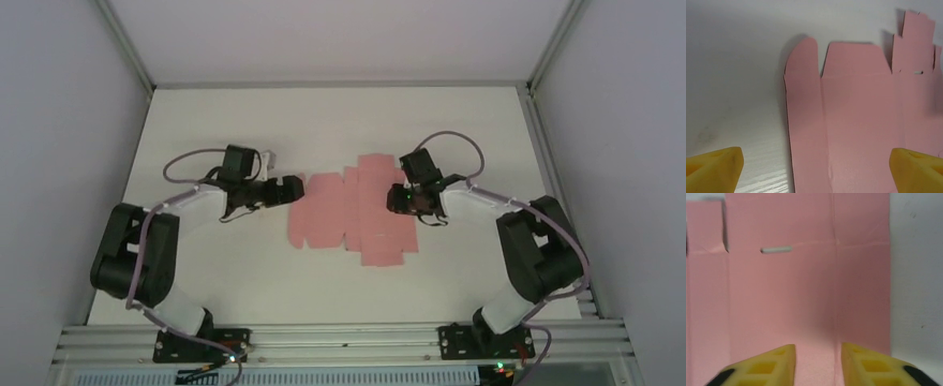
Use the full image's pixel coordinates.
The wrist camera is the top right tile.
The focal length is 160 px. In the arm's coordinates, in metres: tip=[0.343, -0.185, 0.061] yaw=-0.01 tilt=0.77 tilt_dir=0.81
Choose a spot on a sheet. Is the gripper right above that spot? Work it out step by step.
Sheet: pixel (858, 120)
Spot straight below the gripper: (788, 142)
Error right in the image ≈ 0.083 m
Error up in the image ≈ 0.014 m
Image right, in the arm's axes = (cos(yaw), sin(yaw)) = (cos(-0.01), sin(-0.01)) = (1.000, -0.010)
Image up, in the arm's axes = (-sin(yaw), cos(yaw)) = (0.010, 1.000)
Move = error right * image right + error up * image up = 0.083 * (1.000, -0.010) + 0.014 * (0.010, 1.000) = (0.083, 0.013) m
Target = tip + move = (0.343, -0.185) + (0.083, 0.013) = (0.426, -0.172) m
Distance to move = sqrt(0.083^2 + 0.013^2) = 0.084 m
Lined up (within 0.02 m)? 0.084 >= 0.02, so no
